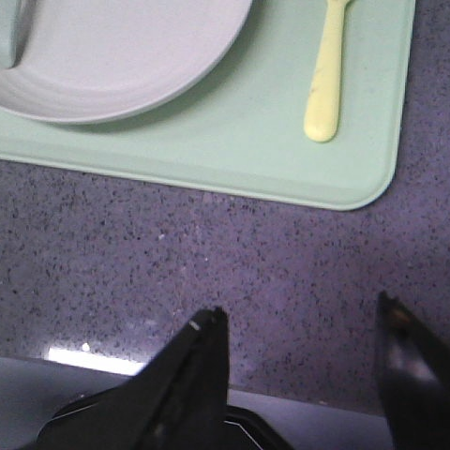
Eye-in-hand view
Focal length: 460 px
### Please say if the fork at (322, 119) is on the left or right of the tool.
Right

### Please say if the plate at (100, 60) is on the left or right of the tool.
Left

### Please say if the tray at (232, 138) is on the left or right of the tool.
Left

### How far forward until the jaws are level with the tray at (232, 138)?
21.1 cm

### How far forward along the tool axis does the fork at (322, 119) sit relative to the gripper's fingertips?
21.1 cm

